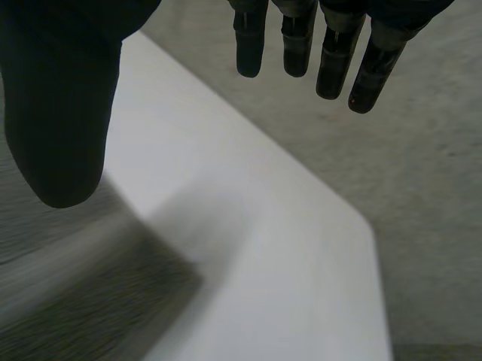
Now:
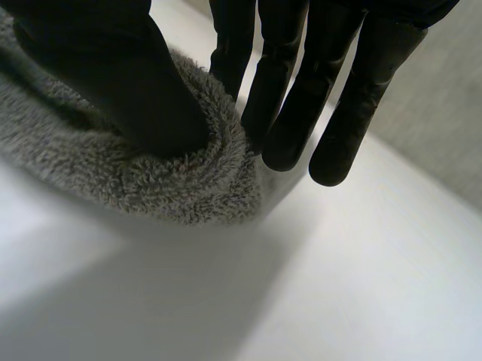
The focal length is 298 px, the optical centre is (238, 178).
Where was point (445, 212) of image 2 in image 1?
[280, 177]
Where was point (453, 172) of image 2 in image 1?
[294, 140]
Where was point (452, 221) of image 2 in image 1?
[282, 185]
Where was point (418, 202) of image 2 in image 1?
[255, 171]
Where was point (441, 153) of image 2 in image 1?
[286, 123]
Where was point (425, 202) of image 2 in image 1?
[262, 170]
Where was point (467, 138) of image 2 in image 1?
[304, 112]
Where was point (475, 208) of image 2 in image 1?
[310, 170]
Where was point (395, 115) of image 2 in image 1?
[250, 88]
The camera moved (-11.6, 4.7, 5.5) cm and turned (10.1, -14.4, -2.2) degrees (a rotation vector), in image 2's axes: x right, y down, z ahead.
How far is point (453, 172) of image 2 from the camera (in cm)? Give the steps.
Match in image 1: (294, 140)
Lens distortion: small
With the camera's turn undone = (294, 140) rotated by (-10.1, 14.4, 2.2) degrees = (377, 196)
Shift in x = 377 - 453 = -76 px
Pixels from centre = 377 - 238 = 139 px
Depth = (focal length * move right - pixels from centre * move ahead) / shift = (298 * (-11.6) - 139 * 5.5) / (-76) = (-3456.8 - 764.5) / (-76) = -4221.3 / (-76) = 55.5 cm
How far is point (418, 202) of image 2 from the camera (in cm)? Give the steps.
Match in image 1: (255, 171)
Lens distortion: small
With the camera's turn undone = (255, 171) rotated by (-10.1, 14.4, 2.2) degrees = (333, 227)
Shift in x = 333 - 418 = -85 px
Pixels from centre = 333 - 238 = 95 px
Depth = (focal length * move right - pixels from centre * move ahead) / shift = (298 * (-11.6) - 95 * 5.5) / (-85) = (-3456.8 - 522.5) / (-85) = -3979.3 / (-85) = 46.8 cm
